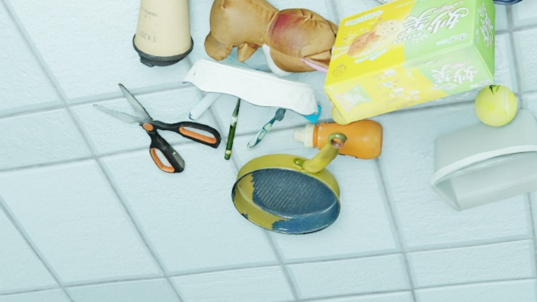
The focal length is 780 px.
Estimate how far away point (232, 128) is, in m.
1.325
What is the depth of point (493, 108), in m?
1.189
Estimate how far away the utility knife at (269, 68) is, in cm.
126.4
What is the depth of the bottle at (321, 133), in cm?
130.4
